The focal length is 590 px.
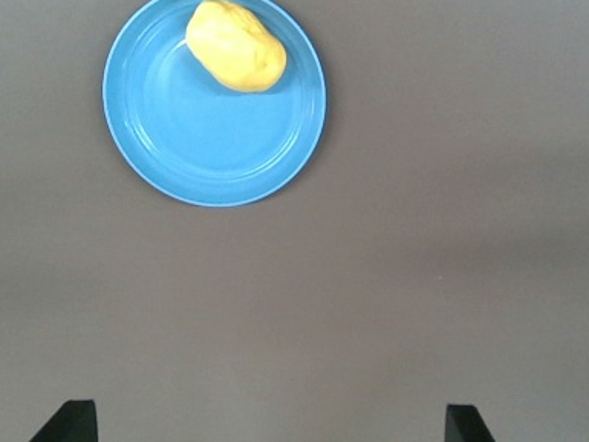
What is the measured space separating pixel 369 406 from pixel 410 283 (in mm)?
152

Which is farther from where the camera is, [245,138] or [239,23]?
[245,138]

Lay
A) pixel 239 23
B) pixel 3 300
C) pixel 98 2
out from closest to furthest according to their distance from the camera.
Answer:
pixel 239 23 < pixel 98 2 < pixel 3 300

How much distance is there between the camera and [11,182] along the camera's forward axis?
0.581 m

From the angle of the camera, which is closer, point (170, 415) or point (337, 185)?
point (337, 185)

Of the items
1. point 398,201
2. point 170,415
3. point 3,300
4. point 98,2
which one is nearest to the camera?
point 98,2

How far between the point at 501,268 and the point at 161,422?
40.4 centimetres

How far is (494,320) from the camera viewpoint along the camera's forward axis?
24.43 inches

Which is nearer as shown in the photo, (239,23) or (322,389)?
(239,23)

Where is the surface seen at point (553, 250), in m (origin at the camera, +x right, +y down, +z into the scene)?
(0.264, 0.030, 0.595)

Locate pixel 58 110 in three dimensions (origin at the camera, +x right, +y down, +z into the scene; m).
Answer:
(-0.221, -0.104, 0.559)

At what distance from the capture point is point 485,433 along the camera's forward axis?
0.430 ft

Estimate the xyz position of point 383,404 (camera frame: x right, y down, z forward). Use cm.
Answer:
(9.8, 20.2, 65.5)

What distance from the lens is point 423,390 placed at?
64.9 centimetres

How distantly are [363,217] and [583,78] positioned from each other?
247mm

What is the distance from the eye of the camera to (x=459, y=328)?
62.4 centimetres

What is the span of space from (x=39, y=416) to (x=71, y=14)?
429mm

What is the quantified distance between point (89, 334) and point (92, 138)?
0.209 metres

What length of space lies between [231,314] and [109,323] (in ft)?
0.422

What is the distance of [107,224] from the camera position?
0.594 meters

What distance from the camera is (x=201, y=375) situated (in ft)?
2.119

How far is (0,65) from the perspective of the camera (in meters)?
0.546

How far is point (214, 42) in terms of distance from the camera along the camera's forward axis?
48.7 centimetres
